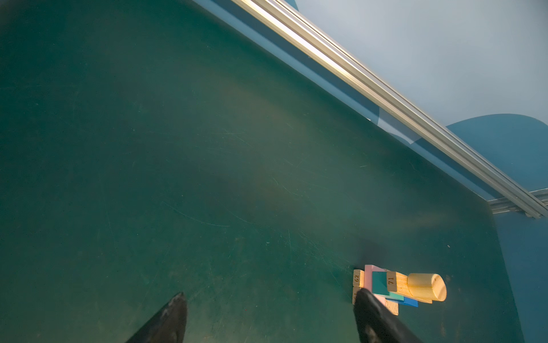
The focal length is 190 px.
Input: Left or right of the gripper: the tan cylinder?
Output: right
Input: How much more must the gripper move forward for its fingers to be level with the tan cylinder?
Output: 104 millimeters
